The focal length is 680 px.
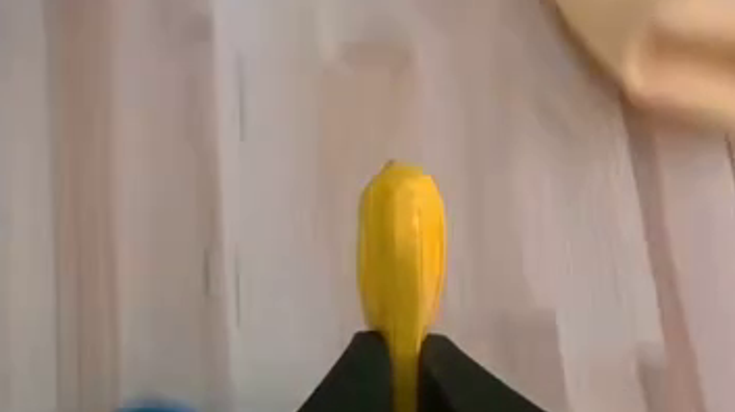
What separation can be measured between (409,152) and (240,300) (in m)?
0.10

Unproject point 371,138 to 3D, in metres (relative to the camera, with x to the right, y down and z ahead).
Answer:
(0.002, -0.029, 0.297)

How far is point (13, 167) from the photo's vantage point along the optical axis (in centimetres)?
28.8

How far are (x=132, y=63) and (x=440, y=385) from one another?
261 millimetres

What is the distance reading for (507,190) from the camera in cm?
29.2

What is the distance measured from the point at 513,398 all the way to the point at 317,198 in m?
0.21

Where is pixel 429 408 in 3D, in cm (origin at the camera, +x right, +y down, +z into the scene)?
(0.8, 2.8, 9.1)

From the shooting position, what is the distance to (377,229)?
10.5 cm

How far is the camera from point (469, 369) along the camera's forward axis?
9.1 cm

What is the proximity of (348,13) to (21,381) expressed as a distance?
0.688 ft

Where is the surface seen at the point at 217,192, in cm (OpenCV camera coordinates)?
(-6.4, -0.5, 28.8)

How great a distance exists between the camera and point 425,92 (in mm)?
304

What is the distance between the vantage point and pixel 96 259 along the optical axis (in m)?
0.28

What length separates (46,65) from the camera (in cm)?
30.2

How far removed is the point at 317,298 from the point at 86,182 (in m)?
0.11

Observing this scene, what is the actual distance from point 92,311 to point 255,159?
0.09 metres

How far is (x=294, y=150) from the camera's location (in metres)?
0.29

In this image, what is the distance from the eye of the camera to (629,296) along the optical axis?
28.1 cm
